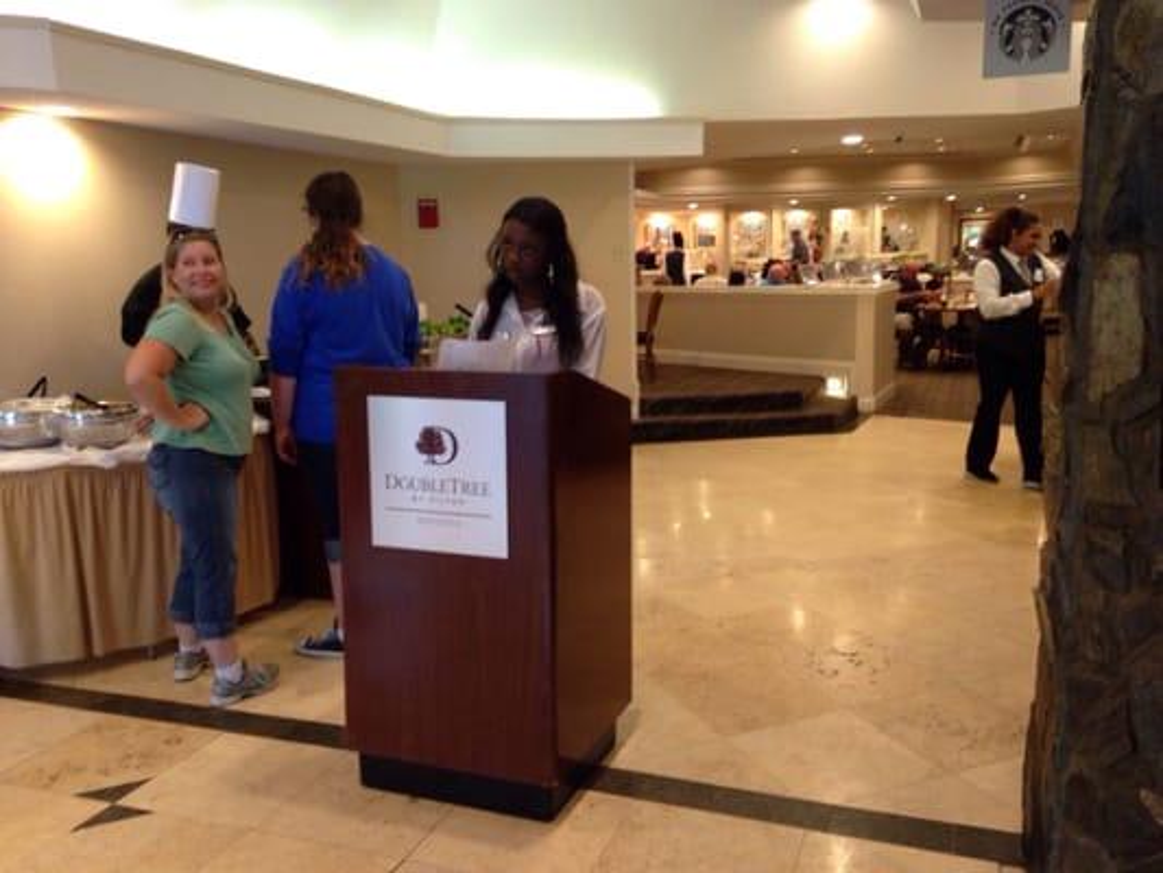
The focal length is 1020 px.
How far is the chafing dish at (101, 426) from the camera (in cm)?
354.9
